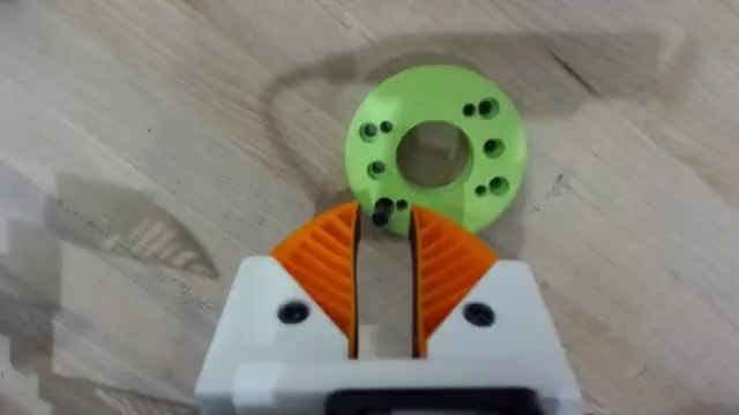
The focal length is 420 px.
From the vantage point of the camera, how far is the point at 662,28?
20.3 centimetres

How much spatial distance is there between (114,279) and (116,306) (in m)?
0.018

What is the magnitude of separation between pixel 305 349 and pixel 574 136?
6.87 inches

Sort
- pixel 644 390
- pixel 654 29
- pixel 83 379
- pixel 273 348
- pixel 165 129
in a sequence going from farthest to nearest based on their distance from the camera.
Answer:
pixel 83 379, pixel 644 390, pixel 165 129, pixel 654 29, pixel 273 348

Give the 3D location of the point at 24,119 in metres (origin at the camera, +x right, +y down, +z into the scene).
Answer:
(-0.195, -0.046, 0.235)

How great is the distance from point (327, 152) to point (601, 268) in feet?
0.544

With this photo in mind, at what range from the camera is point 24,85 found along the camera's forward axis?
230mm

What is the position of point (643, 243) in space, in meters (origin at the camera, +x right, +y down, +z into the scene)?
(0.148, 0.023, 0.232)

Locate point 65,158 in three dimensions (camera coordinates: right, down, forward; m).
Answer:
(-0.176, -0.025, 0.240)

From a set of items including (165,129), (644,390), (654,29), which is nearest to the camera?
(654,29)

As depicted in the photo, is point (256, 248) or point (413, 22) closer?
point (413, 22)

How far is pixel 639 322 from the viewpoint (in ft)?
0.802

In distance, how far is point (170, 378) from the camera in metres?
0.276

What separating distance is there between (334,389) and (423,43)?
0.168 metres

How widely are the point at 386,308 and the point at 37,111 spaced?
0.225m

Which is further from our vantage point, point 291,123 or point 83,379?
point 83,379

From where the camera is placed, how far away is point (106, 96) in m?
0.229

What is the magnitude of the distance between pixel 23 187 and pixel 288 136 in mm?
162

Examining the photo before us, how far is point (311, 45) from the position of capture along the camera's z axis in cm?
21.5

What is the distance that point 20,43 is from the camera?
0.224m

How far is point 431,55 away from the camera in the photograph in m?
0.213

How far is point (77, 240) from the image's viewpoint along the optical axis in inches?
9.98
